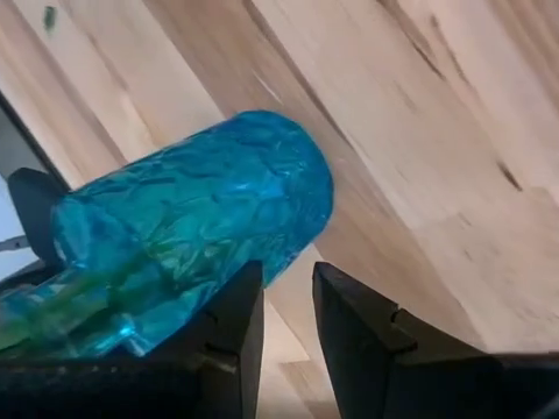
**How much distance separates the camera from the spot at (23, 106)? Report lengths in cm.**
27.6 centimeters

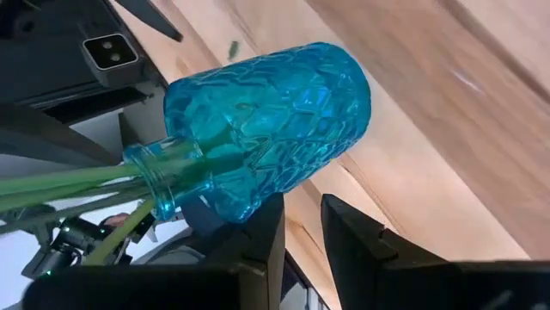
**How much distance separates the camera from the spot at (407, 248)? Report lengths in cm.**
6.3 centimeters

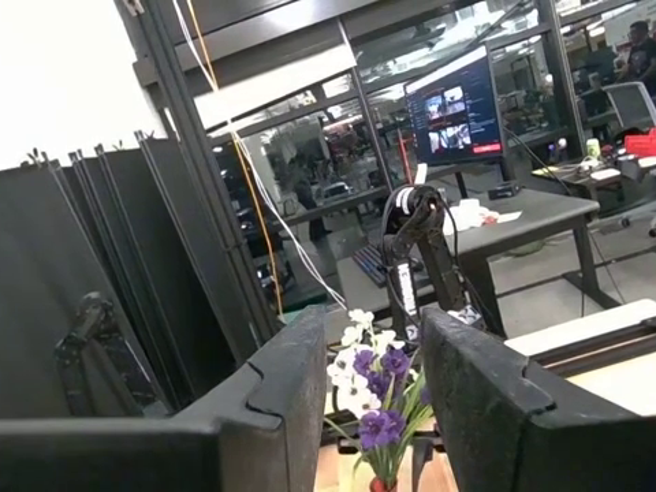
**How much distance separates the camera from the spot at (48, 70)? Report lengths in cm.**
277.5 centimeters

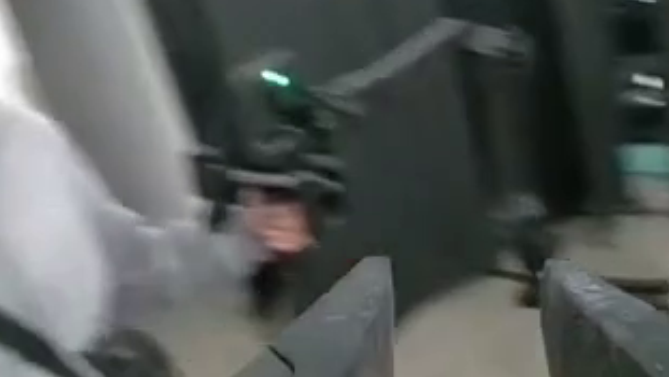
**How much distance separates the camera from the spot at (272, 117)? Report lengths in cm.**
79.7 centimeters

